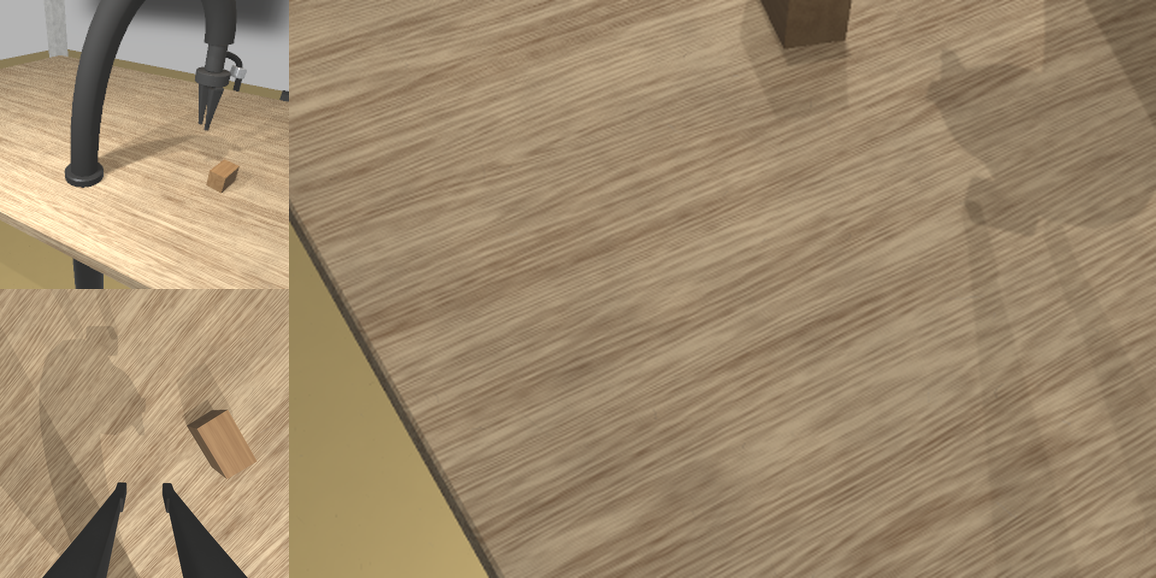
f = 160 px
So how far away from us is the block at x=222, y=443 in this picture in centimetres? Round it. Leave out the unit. 19
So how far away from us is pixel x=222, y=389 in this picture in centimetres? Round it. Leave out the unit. 23
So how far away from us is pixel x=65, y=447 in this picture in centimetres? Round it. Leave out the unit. 23
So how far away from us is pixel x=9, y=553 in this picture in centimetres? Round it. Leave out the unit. 25
